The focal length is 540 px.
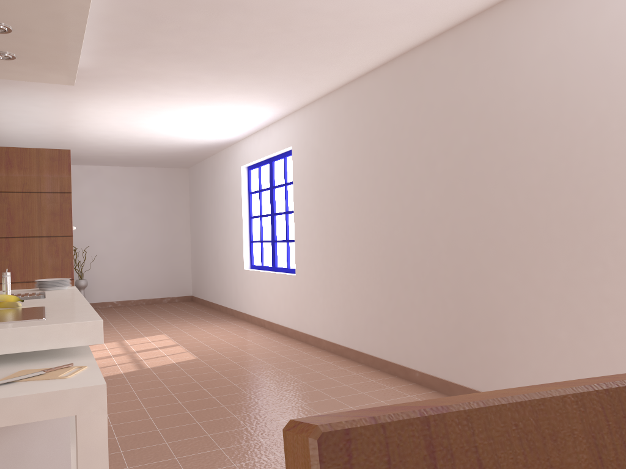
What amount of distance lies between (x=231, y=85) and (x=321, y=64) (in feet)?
3.09

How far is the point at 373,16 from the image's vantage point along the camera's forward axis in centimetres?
341

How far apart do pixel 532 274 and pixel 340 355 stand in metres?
2.43

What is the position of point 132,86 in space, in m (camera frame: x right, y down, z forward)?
(-1.58, -1.30, 4.77)

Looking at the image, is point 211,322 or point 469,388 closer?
point 469,388

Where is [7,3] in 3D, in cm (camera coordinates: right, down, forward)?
(-156, -118, 276)

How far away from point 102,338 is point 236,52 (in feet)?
8.14

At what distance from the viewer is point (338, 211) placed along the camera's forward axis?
510 cm

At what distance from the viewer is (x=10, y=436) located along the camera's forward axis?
211 cm

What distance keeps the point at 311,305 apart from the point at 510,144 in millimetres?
3002

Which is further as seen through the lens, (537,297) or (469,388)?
(469,388)

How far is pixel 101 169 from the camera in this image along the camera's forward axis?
954 cm

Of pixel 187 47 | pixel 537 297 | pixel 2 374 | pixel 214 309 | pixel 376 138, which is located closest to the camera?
pixel 2 374

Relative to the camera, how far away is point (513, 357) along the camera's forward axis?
3229 millimetres

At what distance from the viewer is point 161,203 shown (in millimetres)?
9983

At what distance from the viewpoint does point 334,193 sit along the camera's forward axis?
203 inches

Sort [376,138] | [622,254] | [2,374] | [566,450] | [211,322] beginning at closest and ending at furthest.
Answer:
[566,450] < [2,374] < [622,254] < [376,138] < [211,322]

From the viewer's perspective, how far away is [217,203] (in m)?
8.60

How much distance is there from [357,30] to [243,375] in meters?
2.80

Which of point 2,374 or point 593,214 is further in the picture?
point 593,214

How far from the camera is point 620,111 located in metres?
2.60

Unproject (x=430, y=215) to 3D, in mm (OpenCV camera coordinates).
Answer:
(844, -138, 3889)

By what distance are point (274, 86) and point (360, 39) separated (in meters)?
1.29
